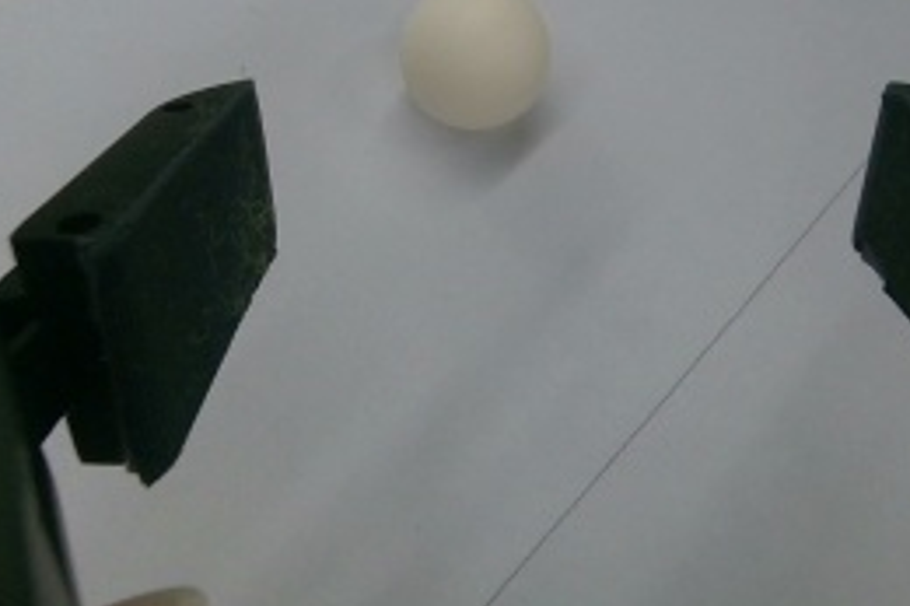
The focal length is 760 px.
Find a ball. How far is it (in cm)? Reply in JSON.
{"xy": [470, 57], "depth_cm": 18.5}
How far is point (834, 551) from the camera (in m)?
0.171
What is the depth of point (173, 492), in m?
0.163
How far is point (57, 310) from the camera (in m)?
0.070
